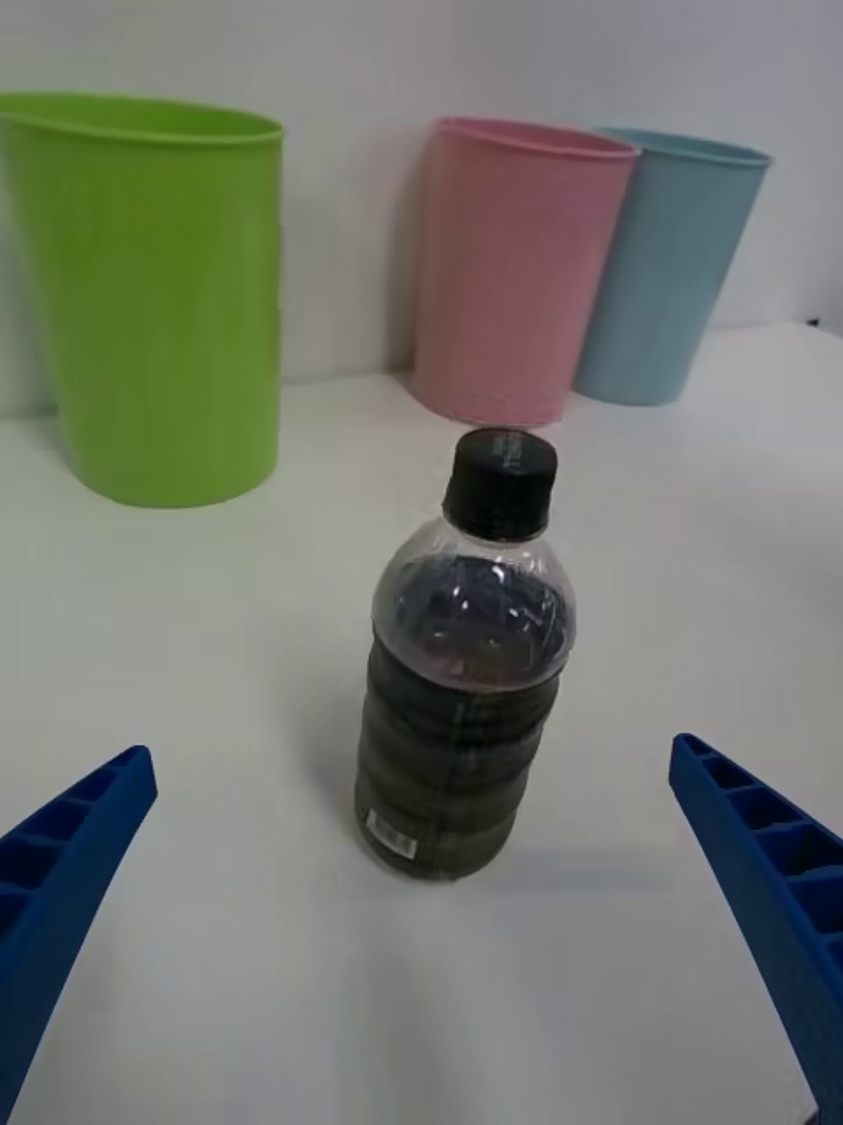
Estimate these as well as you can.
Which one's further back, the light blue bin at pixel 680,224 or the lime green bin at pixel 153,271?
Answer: the light blue bin
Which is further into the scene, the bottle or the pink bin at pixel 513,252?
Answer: the pink bin
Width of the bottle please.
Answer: around 6.3 centimetres
